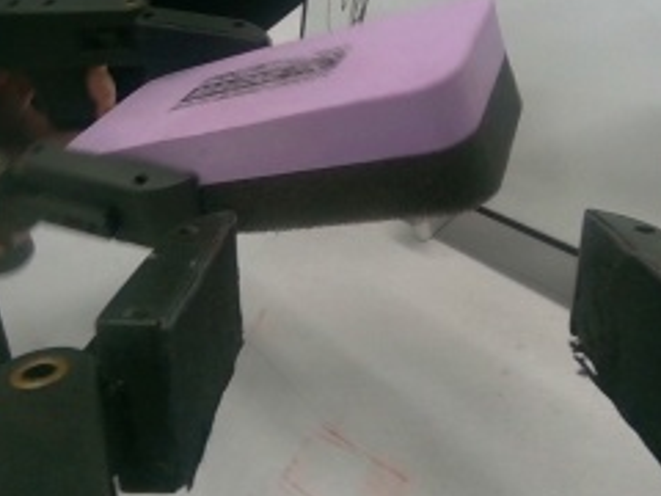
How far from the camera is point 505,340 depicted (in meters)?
0.218

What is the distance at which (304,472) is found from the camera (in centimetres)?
22.1

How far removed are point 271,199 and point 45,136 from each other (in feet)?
0.419

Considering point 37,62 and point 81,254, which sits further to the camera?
point 81,254

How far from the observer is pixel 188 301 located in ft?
0.232

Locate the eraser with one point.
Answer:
(323, 119)

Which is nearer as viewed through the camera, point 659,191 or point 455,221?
point 659,191

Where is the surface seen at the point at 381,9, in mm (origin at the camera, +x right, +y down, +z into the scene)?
(23, -108, 267)

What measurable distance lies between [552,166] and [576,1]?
0.053 meters

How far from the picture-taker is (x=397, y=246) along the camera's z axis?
0.277 m

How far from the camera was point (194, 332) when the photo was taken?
73mm

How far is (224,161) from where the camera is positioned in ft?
0.427

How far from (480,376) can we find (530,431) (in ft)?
0.089

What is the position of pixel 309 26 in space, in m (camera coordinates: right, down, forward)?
(-0.011, -0.120, 0.319)

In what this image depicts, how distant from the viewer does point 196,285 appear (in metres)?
0.074

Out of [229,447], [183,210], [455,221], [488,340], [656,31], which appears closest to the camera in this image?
[183,210]

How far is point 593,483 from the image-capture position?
0.174m

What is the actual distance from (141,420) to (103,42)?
6.04 inches
